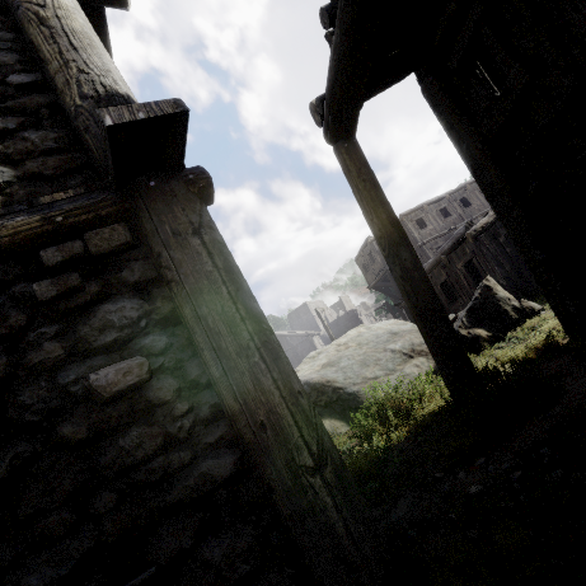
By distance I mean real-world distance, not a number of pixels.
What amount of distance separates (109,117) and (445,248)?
15304 millimetres

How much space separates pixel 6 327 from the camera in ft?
7.71

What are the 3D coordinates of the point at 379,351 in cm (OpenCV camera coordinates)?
(241, 159, 1138)

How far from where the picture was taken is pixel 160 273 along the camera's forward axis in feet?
8.78

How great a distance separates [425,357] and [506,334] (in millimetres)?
2044

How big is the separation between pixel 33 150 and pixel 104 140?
846 mm

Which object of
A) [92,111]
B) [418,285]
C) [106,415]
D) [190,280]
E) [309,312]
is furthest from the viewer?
[309,312]

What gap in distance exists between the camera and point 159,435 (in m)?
2.36

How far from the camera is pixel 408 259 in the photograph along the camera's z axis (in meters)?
5.83

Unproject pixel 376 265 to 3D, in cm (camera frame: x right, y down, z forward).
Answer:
(707, -237, 3372)

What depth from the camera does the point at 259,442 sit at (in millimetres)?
2397

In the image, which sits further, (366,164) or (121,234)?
(366,164)

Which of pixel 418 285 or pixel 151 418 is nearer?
pixel 151 418

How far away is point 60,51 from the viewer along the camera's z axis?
10.0 feet

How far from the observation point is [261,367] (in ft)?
8.19

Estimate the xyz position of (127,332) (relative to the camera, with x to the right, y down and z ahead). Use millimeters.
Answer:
(-993, 233, 2496)

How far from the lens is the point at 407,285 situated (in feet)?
19.1

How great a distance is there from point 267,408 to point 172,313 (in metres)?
0.84

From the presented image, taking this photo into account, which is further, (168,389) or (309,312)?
(309,312)

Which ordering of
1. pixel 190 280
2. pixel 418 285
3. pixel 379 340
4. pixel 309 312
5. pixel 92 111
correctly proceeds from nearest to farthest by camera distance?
1. pixel 190 280
2. pixel 92 111
3. pixel 418 285
4. pixel 379 340
5. pixel 309 312

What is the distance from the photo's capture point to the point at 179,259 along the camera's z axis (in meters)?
2.62

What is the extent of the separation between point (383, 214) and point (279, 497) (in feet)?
14.8

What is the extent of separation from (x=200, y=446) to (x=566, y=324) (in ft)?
18.3
